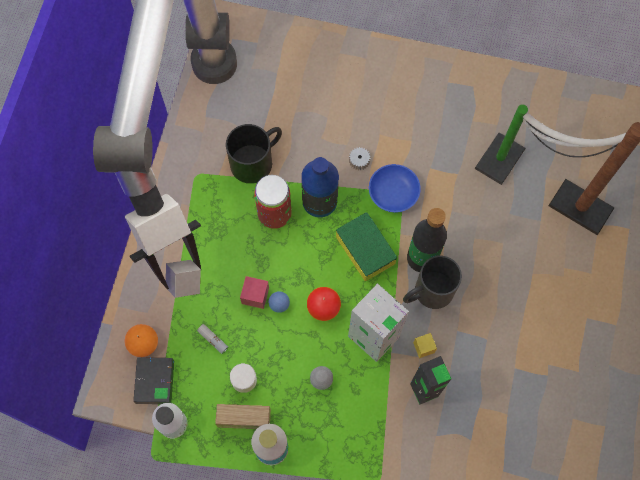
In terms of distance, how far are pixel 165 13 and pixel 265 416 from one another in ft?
2.354

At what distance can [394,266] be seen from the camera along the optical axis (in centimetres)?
180.6

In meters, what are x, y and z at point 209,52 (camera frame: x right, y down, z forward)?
(-0.218, -0.370, 1.847)

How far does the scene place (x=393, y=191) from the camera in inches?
72.95

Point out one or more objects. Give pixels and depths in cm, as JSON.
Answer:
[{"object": "cylinder", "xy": [243, 378], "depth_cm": 169.4}, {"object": "ball", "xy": [321, 377], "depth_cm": 169.2}]

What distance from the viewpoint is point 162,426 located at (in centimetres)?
161.6

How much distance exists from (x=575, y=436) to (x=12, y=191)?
1116 mm

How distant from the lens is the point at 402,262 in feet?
5.936

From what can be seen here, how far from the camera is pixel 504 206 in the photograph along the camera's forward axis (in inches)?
72.77

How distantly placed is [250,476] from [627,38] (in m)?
1.802

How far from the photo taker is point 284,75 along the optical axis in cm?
194.1

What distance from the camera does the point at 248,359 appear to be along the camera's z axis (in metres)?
1.745

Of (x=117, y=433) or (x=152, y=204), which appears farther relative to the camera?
(x=117, y=433)

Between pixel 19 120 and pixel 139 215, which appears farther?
pixel 19 120

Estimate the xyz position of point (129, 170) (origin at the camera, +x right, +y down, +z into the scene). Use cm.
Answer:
(-29.5, -10.7, 144.6)

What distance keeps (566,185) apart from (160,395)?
2.893 feet

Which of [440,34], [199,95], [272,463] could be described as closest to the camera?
[272,463]

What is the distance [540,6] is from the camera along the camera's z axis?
9.955 feet
